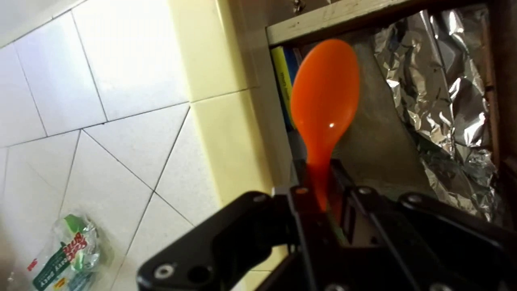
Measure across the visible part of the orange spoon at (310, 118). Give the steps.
Actual size ≈ 2.9 cm
Edge pixels: (291, 113), (345, 129)
Size in pixels = √((345 − 291)² + (129 − 113)²) = 56 px
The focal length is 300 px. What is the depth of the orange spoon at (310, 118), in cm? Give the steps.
Depth = focal length × actual size / size in pixels = 300 × 2.9 / 56 = 15.5 cm
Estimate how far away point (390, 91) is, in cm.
34.9
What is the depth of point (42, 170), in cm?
36.9
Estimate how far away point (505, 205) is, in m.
0.323
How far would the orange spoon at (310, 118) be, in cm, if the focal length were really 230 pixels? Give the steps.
Depth = focal length × actual size / size in pixels = 230 × 2.9 / 56 = 11.9 cm
